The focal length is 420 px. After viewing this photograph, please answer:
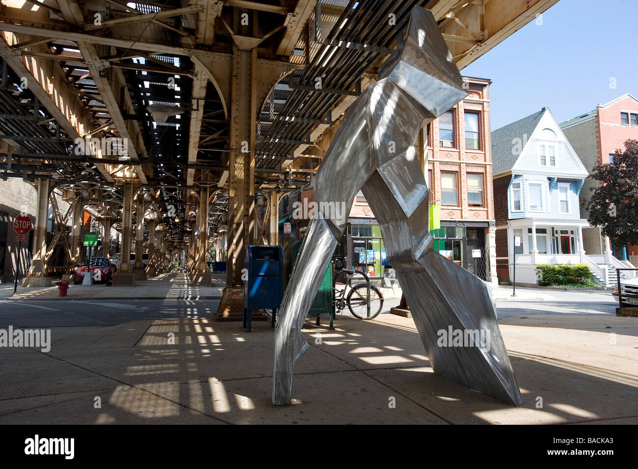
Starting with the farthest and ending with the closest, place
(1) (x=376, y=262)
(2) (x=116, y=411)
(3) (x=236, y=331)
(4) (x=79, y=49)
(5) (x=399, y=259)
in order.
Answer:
(1) (x=376, y=262) → (4) (x=79, y=49) → (3) (x=236, y=331) → (5) (x=399, y=259) → (2) (x=116, y=411)

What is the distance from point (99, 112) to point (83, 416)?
16.9m

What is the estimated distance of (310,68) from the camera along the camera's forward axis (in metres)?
9.91

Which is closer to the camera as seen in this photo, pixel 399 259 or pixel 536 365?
pixel 399 259

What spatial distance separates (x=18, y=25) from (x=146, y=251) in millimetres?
59564

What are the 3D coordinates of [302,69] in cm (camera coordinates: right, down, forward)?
(-48, -466, 1174)

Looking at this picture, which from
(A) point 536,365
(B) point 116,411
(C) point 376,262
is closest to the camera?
(B) point 116,411

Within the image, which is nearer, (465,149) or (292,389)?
(292,389)

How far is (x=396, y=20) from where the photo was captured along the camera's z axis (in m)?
7.63

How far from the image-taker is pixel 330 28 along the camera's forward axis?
10.3m

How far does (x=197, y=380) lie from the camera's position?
4551mm

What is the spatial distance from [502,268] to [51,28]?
31407 mm

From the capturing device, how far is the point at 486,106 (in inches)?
1128

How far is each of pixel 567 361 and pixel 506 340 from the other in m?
1.88

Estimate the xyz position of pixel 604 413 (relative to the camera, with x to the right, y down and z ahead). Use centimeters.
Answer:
(240, 150, 349)

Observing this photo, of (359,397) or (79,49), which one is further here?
(79,49)

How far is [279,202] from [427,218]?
35084mm

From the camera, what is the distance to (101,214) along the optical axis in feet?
140

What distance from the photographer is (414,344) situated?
6.96m

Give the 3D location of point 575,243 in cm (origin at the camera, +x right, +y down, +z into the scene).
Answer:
(2014, 73, 3262)

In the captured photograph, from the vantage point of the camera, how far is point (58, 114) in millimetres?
13594

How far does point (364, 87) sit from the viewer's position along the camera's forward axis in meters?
11.3

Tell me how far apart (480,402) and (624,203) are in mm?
27713
